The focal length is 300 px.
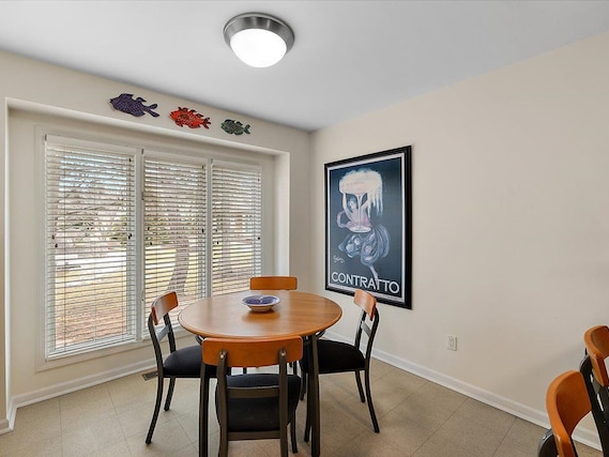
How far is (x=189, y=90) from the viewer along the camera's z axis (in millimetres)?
2601

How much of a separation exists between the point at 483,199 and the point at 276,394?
2073 mm

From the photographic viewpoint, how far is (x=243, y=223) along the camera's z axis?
11.8 ft

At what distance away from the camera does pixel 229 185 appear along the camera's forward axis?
11.3 feet

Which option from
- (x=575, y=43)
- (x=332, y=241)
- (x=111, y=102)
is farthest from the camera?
(x=332, y=241)

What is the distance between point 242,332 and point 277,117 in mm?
2433

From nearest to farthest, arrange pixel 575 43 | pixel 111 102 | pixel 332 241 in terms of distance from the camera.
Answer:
pixel 575 43, pixel 111 102, pixel 332 241

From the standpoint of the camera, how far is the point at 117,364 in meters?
2.65

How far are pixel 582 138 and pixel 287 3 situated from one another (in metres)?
1.99

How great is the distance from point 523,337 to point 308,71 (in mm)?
2505

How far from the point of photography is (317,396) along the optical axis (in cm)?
170

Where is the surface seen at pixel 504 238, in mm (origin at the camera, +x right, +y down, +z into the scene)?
(1487, 72, 2265)

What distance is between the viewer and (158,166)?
2.91 metres

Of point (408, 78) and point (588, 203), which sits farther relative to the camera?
point (408, 78)

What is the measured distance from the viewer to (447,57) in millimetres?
2121

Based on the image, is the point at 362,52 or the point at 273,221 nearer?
the point at 362,52

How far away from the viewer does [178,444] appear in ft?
6.05

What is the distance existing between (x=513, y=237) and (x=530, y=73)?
1.16 metres

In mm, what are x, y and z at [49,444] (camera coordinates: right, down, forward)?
(-1579, 1339, 1817)

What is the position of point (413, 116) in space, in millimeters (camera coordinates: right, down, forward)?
(1007, -1039, 2795)

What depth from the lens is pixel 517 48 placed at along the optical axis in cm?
202

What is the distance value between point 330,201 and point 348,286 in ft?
3.27
